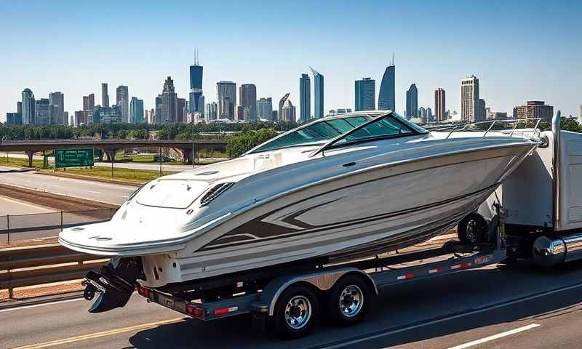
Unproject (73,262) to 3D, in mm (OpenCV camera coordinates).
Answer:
(-4206, 1698, 12797)

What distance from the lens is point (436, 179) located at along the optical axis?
10.9 m

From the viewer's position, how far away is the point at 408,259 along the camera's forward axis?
11.5 metres

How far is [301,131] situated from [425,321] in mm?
3791

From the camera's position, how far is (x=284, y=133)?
11539mm

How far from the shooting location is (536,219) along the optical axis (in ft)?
42.1

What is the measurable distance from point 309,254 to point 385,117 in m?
2.95

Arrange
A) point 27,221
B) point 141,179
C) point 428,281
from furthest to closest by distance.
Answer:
1. point 141,179
2. point 27,221
3. point 428,281

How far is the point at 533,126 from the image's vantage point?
13344 mm

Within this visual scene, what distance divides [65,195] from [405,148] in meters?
39.0

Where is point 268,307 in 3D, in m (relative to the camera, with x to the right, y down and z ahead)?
(-0.30, 1.80, 8.91)

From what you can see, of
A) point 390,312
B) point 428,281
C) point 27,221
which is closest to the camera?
point 390,312

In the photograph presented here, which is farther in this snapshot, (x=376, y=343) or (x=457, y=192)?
(x=457, y=192)

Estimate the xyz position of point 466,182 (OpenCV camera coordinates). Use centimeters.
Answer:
(302, 14, 1137)

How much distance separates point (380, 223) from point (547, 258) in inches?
170

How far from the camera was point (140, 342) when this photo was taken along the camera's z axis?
919 centimetres

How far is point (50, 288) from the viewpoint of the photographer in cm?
1299

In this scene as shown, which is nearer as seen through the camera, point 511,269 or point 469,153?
point 469,153

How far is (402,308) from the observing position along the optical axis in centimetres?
1090

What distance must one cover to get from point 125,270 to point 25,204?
3404 centimetres

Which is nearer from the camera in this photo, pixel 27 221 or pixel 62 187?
pixel 27 221

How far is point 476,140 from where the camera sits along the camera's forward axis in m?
11.4

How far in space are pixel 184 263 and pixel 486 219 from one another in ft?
23.0
